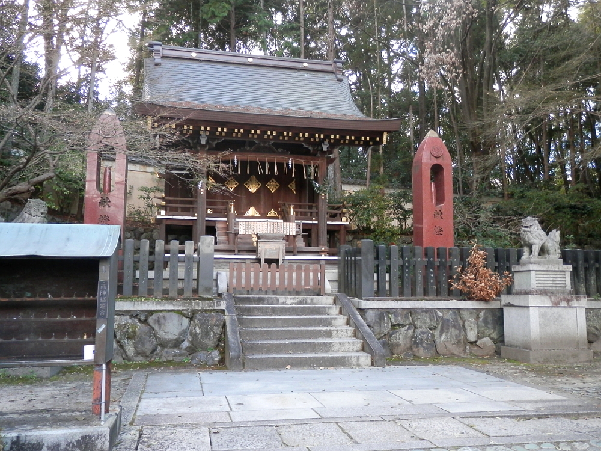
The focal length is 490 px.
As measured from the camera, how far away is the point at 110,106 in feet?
29.0

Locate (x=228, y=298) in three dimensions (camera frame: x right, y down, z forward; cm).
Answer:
(-121, 123, 830)

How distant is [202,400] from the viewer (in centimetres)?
515

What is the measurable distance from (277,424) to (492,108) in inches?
699

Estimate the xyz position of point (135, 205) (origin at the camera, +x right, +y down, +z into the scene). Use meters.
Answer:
(-6.30, -0.75, 18.80)

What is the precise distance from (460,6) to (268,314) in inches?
622

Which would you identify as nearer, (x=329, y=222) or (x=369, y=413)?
(x=369, y=413)

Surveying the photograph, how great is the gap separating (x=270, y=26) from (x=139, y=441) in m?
22.6

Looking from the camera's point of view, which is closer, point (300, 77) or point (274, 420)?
point (274, 420)

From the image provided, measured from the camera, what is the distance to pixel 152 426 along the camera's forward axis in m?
4.29

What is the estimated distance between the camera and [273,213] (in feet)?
53.7

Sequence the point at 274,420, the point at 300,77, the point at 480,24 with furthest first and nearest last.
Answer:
the point at 480,24 > the point at 300,77 > the point at 274,420

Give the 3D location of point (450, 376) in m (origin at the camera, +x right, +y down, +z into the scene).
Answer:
(2.03, 2.03, 6.65)

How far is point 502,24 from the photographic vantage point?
1969 centimetres

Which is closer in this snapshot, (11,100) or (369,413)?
(369,413)

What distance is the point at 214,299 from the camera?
26.3 ft

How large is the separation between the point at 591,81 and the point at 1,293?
1928cm

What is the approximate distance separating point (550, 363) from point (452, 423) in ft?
13.7

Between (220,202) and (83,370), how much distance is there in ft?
30.9

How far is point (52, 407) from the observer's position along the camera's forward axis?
4895 mm

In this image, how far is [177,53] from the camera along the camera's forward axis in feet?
57.4

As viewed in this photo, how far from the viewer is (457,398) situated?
5.36 m

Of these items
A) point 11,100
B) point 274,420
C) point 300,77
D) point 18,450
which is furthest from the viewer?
point 300,77
